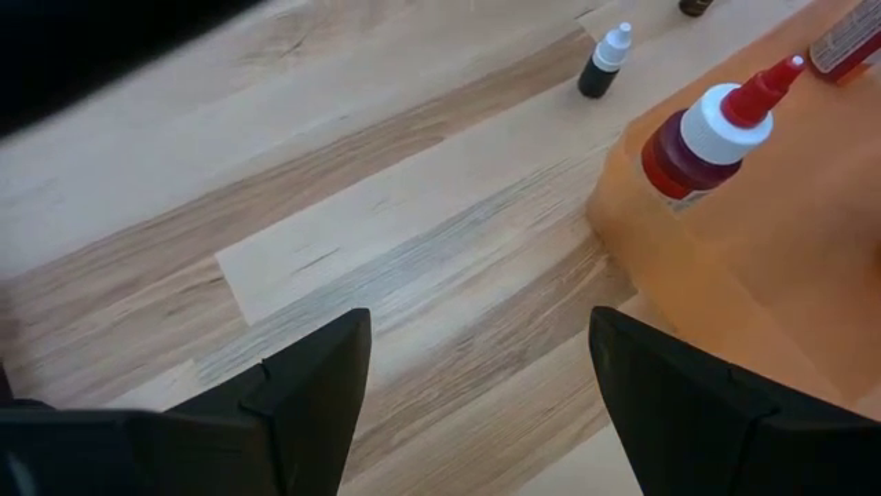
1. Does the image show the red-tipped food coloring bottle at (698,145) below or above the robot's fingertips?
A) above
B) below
A)
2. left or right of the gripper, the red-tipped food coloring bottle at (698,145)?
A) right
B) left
A)
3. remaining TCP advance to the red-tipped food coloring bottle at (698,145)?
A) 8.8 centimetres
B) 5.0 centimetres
A)
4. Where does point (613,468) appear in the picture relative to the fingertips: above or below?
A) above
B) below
B)
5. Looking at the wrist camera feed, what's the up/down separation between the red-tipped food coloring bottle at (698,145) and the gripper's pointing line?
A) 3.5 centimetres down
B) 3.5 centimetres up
B)
